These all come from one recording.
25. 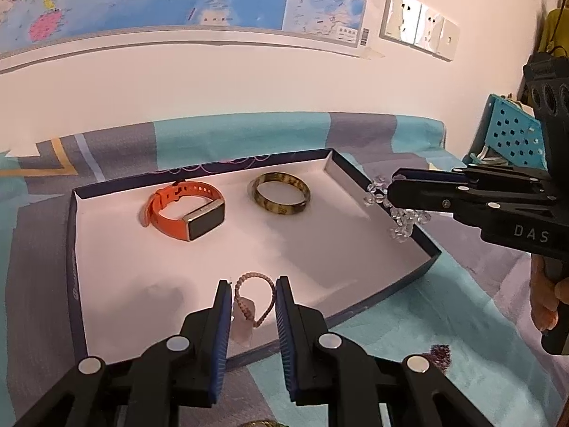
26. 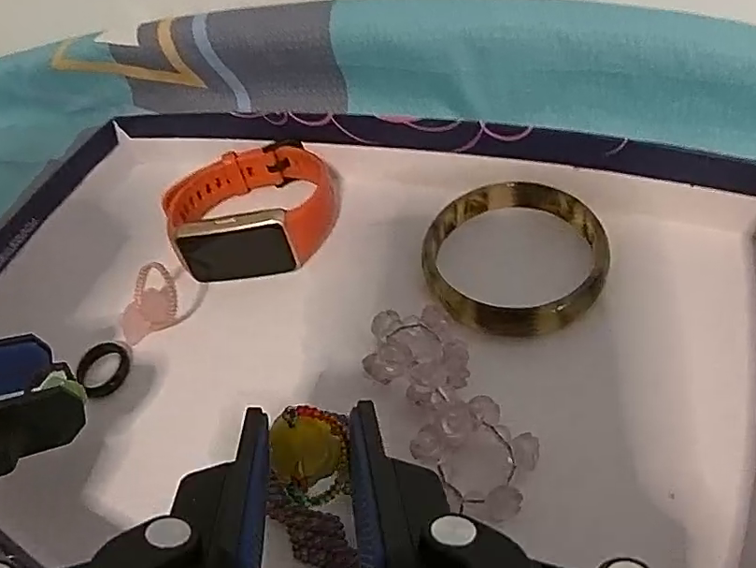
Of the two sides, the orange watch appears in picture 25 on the left.
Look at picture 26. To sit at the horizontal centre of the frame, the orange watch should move right.
